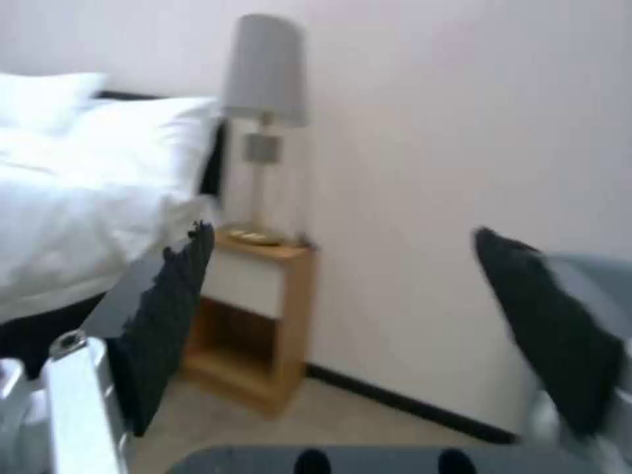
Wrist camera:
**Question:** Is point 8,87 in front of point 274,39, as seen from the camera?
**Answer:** no

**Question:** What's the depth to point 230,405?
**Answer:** Maybe 1132 mm.

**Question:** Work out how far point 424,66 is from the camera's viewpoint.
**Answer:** Approximately 1214 mm.

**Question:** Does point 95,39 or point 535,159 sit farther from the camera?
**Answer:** point 95,39

